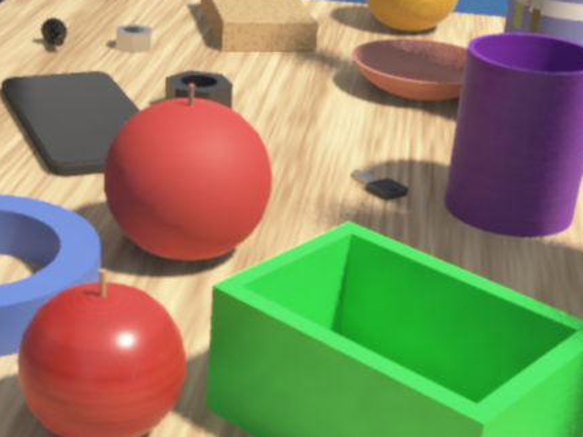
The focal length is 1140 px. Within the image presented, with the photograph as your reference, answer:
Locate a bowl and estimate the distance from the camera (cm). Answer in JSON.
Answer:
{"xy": [413, 66], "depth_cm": 83.5}

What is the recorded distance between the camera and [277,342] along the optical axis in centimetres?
40.3

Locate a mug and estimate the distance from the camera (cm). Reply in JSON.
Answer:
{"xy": [529, 131], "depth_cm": 57.8}

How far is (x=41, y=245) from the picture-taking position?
1.735ft

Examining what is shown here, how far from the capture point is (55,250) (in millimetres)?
519

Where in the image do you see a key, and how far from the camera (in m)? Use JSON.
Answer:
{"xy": [381, 186], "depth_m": 0.641}

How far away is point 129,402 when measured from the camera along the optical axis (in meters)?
0.39

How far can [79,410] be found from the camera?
386 mm

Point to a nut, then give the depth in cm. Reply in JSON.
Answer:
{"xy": [133, 38], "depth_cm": 83.2}

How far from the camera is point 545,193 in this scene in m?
0.59
